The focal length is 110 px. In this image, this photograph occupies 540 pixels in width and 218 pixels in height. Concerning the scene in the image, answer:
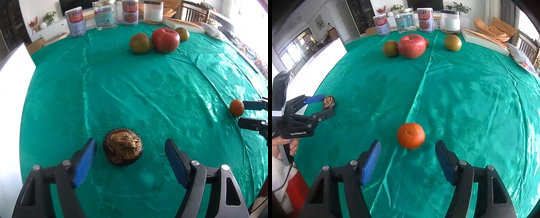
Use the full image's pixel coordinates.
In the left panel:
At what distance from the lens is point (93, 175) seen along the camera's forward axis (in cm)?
10.7

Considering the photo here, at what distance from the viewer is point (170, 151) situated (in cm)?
9.7

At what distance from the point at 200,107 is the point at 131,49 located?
7.72 inches

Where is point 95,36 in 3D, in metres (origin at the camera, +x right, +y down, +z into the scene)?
(-0.130, -0.248, 0.309)

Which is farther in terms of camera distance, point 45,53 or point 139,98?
point 45,53

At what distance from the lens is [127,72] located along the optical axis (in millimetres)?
195

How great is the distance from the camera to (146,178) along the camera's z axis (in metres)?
0.107

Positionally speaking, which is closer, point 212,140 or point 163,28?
point 212,140

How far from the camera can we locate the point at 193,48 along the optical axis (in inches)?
10.74

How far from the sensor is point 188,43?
28.6 centimetres

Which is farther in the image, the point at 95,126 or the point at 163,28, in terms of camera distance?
the point at 163,28

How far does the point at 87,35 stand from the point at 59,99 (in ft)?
0.983

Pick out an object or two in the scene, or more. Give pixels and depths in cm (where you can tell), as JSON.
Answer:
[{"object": "dark brown mangosteen", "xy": [123, 149], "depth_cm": 10.2}, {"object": "white board", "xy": [2, 91]}]

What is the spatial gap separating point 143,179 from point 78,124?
0.108 metres

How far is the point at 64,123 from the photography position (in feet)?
0.461

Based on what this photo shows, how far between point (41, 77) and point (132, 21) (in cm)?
37.3

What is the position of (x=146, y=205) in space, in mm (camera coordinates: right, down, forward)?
(15, 105, 89)

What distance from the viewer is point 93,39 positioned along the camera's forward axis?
0.962 feet
